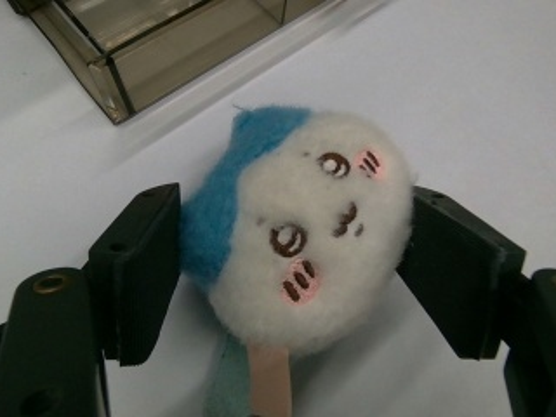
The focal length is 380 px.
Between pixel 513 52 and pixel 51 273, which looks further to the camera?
pixel 513 52

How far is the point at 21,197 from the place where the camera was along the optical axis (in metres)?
0.12

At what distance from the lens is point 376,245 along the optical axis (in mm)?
81

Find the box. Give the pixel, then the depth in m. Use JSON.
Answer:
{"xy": [155, 44], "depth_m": 0.116}

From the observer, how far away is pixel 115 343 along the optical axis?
70 millimetres

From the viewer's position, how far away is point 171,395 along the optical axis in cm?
10.0

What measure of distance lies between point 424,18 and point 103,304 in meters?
0.17

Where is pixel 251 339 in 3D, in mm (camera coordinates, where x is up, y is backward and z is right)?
(-27, -78, -6)

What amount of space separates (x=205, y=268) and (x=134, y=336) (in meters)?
0.02

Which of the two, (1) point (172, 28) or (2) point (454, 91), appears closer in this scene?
(1) point (172, 28)

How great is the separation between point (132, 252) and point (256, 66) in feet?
0.34

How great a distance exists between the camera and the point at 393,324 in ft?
0.37

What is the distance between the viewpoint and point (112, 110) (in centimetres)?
12.8

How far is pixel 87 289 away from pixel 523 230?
13.4 cm

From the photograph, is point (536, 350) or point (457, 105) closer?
point (536, 350)

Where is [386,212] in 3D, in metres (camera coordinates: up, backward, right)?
(-0.001, -0.083, 0.024)

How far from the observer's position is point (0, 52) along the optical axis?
0.14 meters

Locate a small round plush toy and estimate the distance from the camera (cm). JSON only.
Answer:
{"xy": [304, 235], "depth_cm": 7.9}

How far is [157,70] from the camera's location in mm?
126
